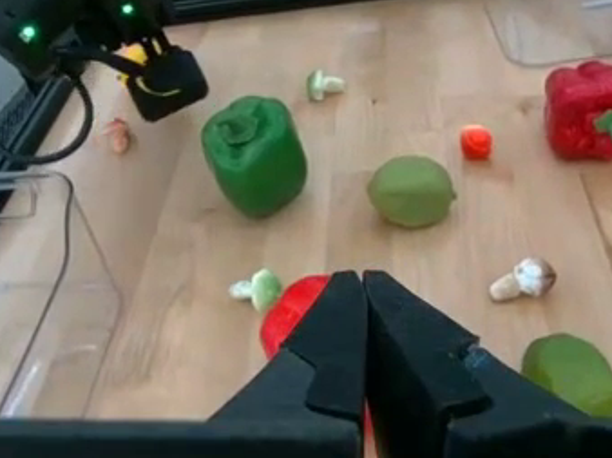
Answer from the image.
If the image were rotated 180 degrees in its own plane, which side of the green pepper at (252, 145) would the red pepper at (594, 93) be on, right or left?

left

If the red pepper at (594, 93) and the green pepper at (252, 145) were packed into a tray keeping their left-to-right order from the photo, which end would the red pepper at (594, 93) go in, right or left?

right

